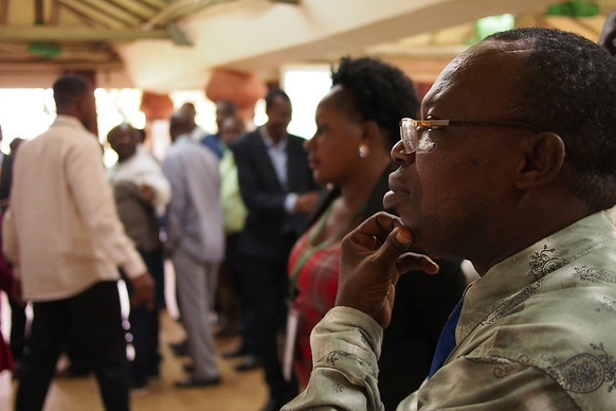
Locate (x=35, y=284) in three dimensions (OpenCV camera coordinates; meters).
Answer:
(-1.14, 0.33, 2.63)

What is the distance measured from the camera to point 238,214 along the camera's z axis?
4651 millimetres

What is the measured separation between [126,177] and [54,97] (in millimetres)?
1218

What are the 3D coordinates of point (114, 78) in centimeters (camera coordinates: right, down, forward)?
(-318, -208, 1037)

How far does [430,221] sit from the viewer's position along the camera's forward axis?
36.6 inches

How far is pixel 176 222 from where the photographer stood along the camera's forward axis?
158 inches

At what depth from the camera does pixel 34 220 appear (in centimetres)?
263

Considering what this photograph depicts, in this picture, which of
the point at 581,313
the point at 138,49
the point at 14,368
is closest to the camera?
the point at 581,313

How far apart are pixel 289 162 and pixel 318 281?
2.16 meters

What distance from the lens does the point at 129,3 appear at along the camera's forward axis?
754 centimetres

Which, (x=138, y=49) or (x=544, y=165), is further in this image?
(x=138, y=49)

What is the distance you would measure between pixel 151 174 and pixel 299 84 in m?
4.43

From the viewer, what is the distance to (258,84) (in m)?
7.06

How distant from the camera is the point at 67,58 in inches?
390

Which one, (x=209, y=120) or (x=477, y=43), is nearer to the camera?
(x=477, y=43)

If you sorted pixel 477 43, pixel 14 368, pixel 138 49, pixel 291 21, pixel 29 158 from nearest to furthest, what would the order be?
pixel 477 43, pixel 29 158, pixel 14 368, pixel 291 21, pixel 138 49

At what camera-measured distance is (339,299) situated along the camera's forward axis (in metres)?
1.05

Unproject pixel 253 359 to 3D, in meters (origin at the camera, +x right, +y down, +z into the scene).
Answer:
(-0.38, 1.06, 4.34)

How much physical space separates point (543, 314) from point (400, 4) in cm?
332

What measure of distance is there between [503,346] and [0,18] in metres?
9.56

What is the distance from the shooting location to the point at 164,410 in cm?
362

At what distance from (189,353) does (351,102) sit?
2663mm

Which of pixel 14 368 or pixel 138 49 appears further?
pixel 138 49
